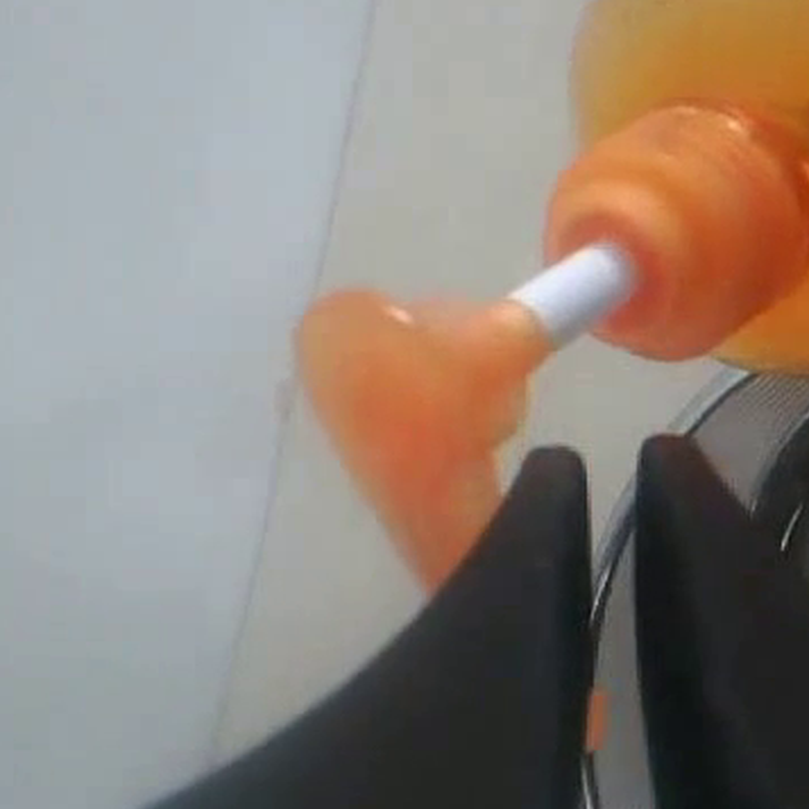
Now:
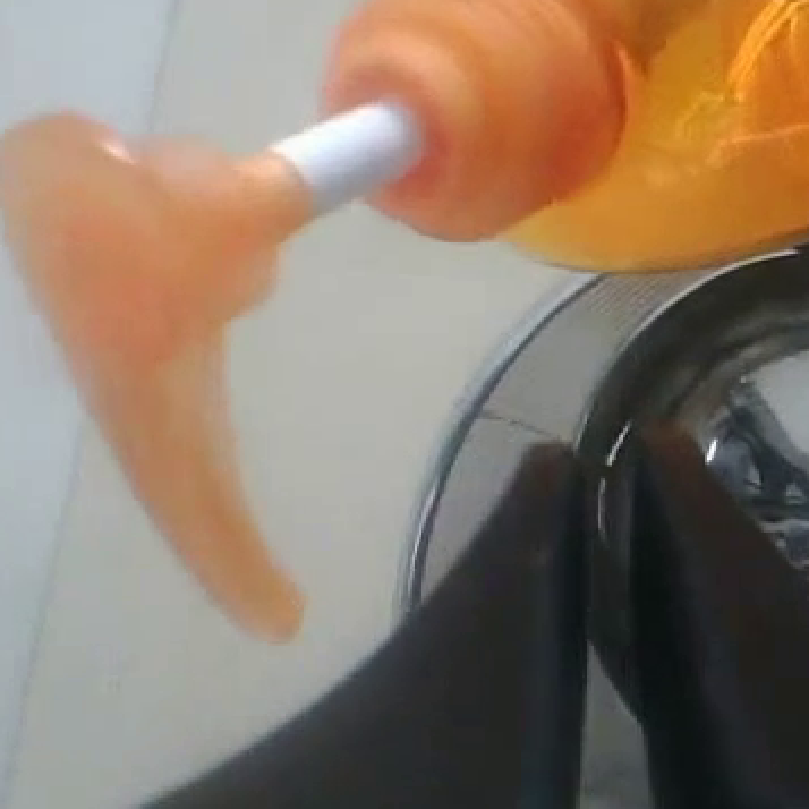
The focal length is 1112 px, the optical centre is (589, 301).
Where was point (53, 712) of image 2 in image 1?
hidden
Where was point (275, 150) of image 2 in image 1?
[514, 298]
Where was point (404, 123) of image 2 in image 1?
[621, 261]
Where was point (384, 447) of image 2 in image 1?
hidden
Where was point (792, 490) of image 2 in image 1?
out of view
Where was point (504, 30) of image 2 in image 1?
[703, 171]
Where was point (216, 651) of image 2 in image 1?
hidden
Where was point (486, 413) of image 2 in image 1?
hidden
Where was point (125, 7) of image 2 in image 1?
[304, 125]
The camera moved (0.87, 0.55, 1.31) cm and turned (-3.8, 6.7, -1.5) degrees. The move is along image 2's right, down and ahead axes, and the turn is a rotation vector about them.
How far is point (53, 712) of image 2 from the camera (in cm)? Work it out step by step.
Same point in image 1: hidden, so can't triangulate
Depth by eye ≈ 46.2 cm
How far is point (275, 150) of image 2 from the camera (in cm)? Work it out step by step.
Same point in image 1: (514, 298)
Lens distortion: small
With the camera's turn undone = (514, 298) rotated by (3.8, -6.7, 1.5) degrees = (382, 220)
Disparity in x = 382 - 275 = 107 px
Pixels from centre = 382 - 589 = -207 px
Depth = (focal length × move right - pixels from centre × move ahead) / disparity = (1112 × 0.87 - (-207) × 1.31) / 107 = (967.44 - (-271.17)) / 107 = 1238.61 / 107 = 11.6 cm
